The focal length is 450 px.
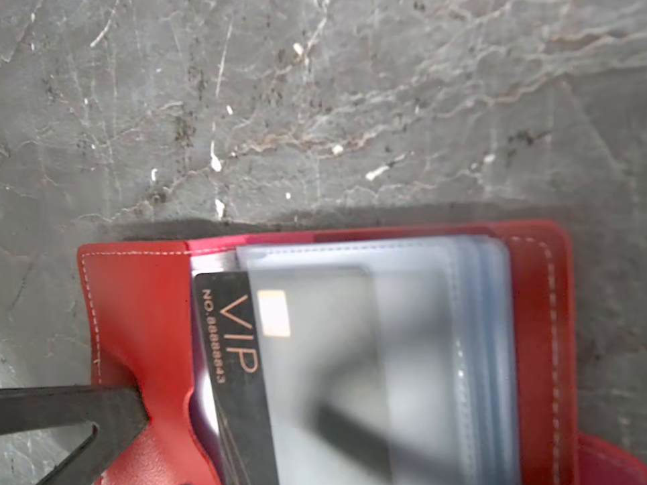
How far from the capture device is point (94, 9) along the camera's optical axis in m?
0.157

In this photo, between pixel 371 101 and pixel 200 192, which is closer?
pixel 371 101

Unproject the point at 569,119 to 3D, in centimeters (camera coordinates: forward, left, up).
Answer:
(8.3, -4.7, 2.2)

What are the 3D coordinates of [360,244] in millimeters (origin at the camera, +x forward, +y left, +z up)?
(98, -8, -1)

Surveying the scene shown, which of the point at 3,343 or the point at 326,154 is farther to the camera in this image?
the point at 3,343

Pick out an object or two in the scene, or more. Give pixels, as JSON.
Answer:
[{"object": "clear sleeves", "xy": [433, 337]}]

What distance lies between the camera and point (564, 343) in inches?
3.38

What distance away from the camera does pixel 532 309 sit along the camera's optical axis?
0.288 ft

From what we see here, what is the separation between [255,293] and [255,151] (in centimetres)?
3.8

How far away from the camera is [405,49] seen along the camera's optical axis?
99 mm

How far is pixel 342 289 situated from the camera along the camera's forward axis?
0.100m

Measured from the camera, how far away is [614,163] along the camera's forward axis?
80mm

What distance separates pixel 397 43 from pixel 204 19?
6.0cm

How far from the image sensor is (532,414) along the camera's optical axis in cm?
9.0

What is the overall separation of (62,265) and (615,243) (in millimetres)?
195

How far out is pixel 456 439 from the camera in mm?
91

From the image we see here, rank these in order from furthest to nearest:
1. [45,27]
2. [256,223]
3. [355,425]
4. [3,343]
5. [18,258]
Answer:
1. [3,343]
2. [18,258]
3. [45,27]
4. [256,223]
5. [355,425]
